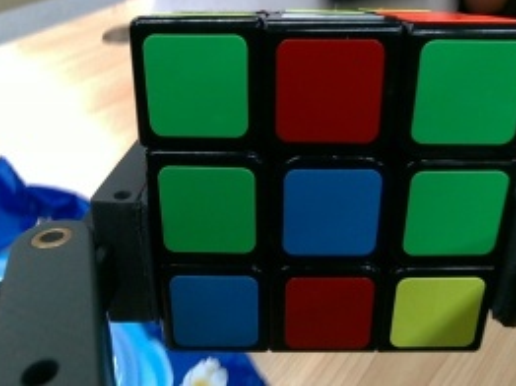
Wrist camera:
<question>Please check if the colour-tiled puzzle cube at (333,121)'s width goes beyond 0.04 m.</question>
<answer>Yes.</answer>
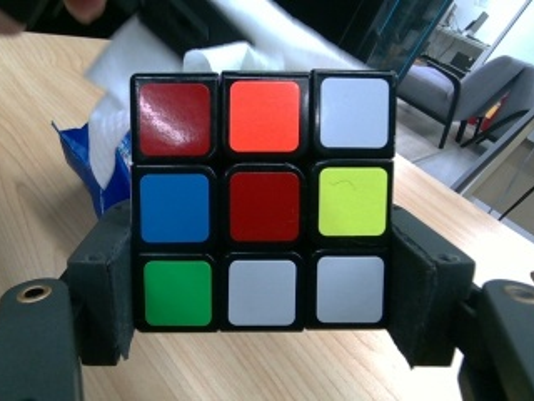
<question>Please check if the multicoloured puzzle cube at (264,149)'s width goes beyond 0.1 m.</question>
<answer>No.</answer>
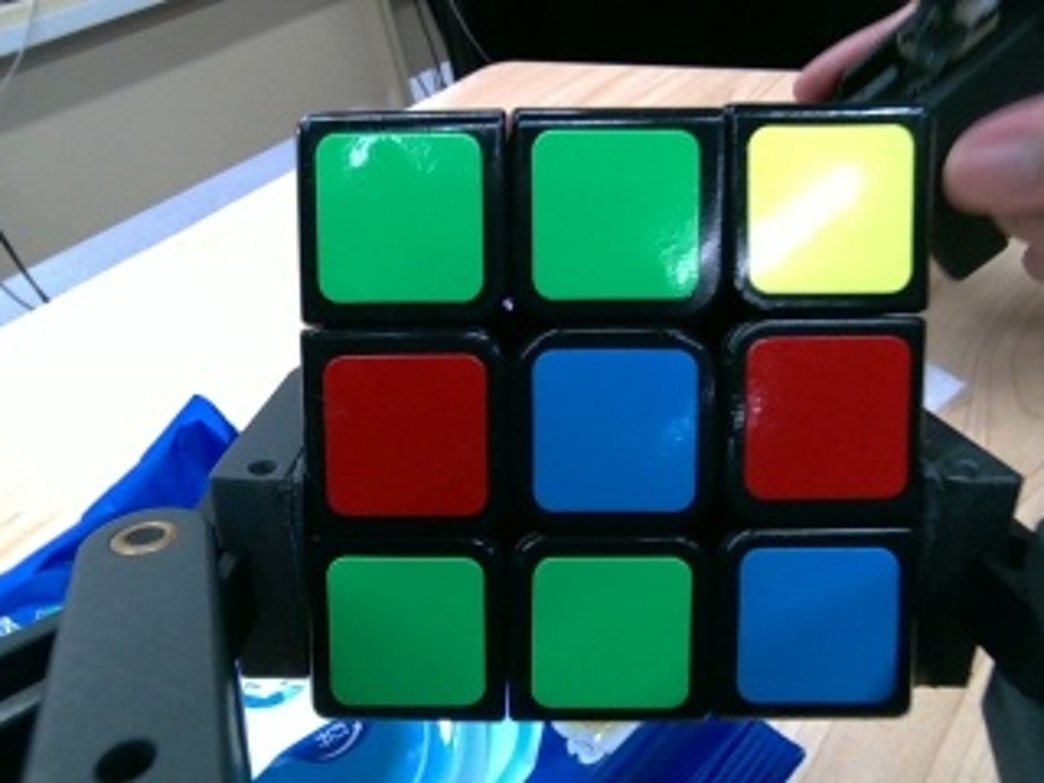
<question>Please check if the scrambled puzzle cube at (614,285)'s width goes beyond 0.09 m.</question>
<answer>No.</answer>
